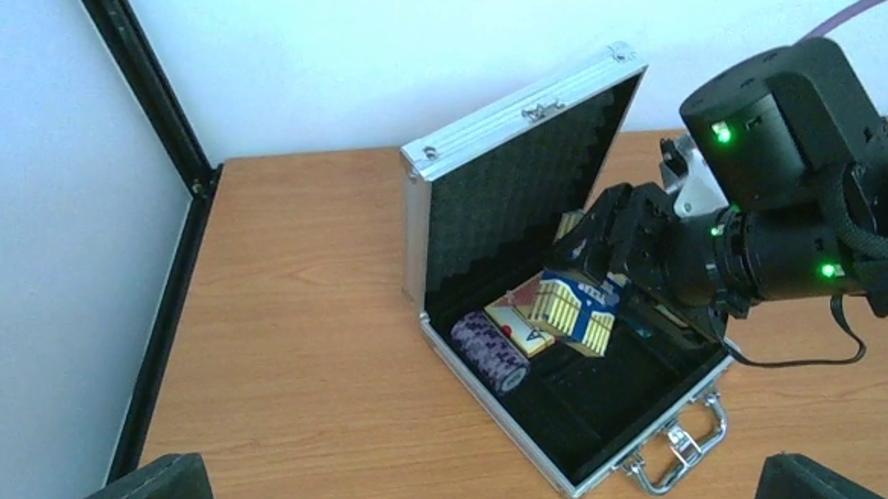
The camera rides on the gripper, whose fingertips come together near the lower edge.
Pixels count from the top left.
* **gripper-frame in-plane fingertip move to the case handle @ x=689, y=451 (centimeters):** right 17.0, then down 26.5
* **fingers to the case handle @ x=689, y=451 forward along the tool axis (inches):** 12.3
